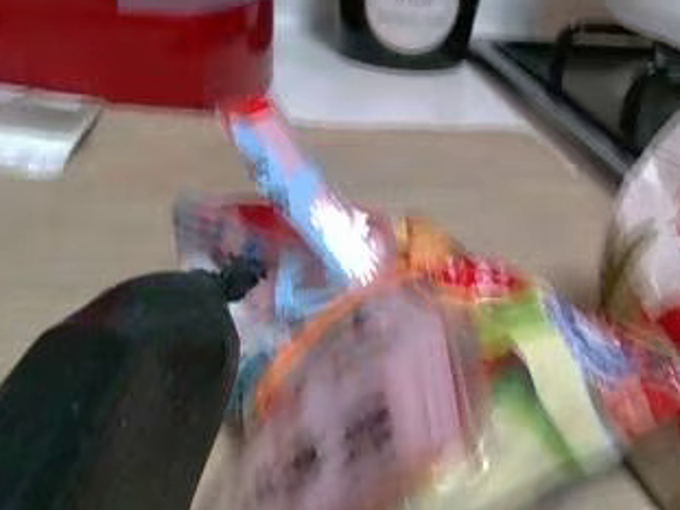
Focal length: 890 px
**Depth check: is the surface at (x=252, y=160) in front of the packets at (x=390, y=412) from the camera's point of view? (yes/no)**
no

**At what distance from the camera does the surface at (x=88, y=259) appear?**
That's 28.5 centimeters.

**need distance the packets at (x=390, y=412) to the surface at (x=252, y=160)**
Roughly 7.7 centimeters.

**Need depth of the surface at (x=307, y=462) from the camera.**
Around 15.2 centimeters.

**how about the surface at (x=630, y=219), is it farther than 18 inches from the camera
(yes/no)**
no

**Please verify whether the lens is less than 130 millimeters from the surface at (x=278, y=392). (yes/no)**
no

